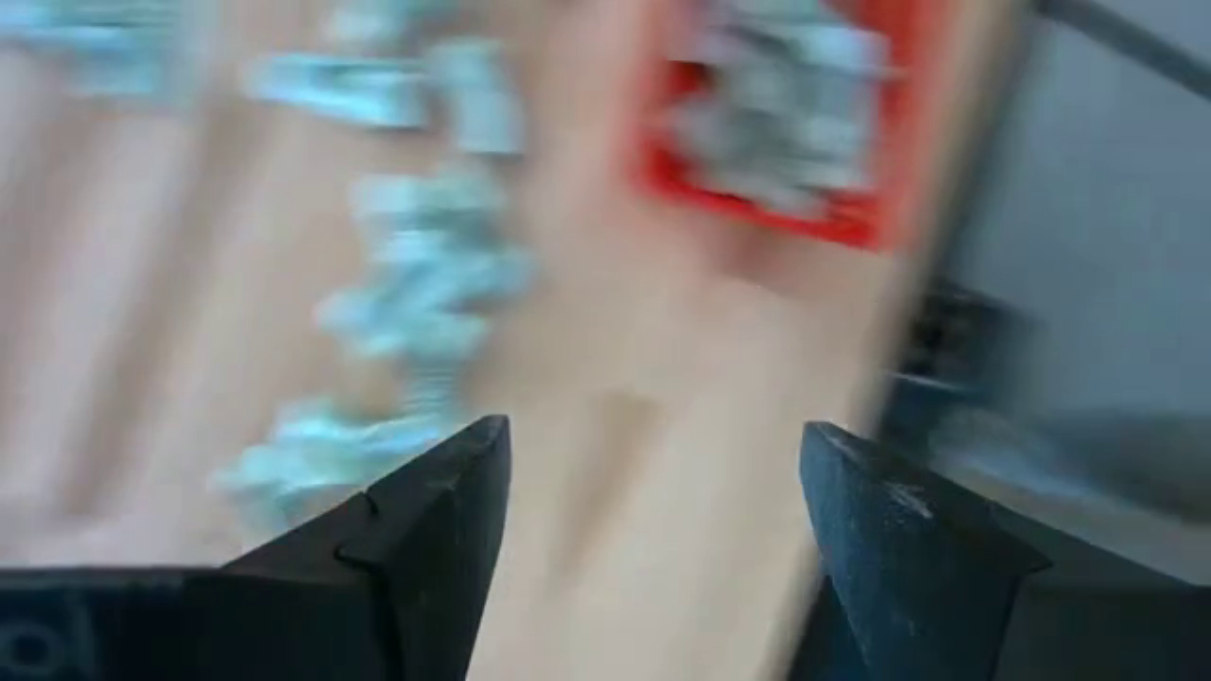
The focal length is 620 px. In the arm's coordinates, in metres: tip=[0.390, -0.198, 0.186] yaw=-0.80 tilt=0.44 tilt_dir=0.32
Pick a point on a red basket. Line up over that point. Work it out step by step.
Red basket: pixel (856, 224)
Where the gripper would land: (554, 403)
Offset right in the picture ≈ 0.130 m
Offset up in the picture ≈ 0.080 m
Picture right, in the arm's axes = (cos(yaw), sin(yaw)) = (cos(-0.80), sin(-0.80)) = (0.697, -0.717)
Picture up, in the arm's axes = (-sin(yaw), cos(yaw)) = (0.717, 0.697)
Move = offset right × picture right + offset up × picture up = 0.130 × (0.697, -0.717) + 0.080 × (0.717, 0.697) = (0.148, -0.037) m
Target = tip + move = (0.390, -0.198) + (0.148, -0.037) = (0.538, -0.235) m
Distance to move = √(0.148² + (-0.037)²) = 0.153 m
Already lined up (within 0.02 m)? 0.153 ≥ 0.02, so no
